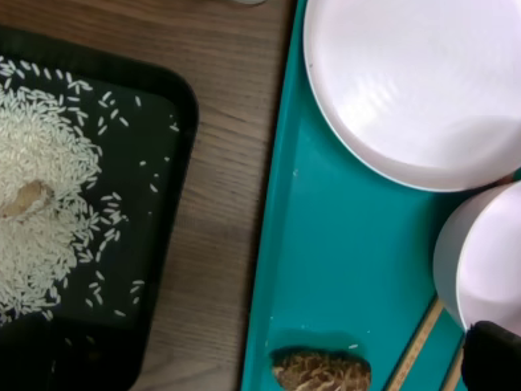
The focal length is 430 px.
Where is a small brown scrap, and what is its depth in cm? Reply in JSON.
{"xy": [321, 375], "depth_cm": 26.1}
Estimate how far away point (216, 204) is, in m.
0.275
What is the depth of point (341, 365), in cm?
26.8
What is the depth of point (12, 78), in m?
0.251
